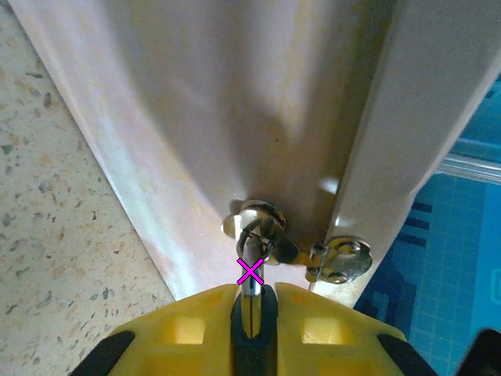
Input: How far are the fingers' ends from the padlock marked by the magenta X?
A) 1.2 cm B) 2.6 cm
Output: B
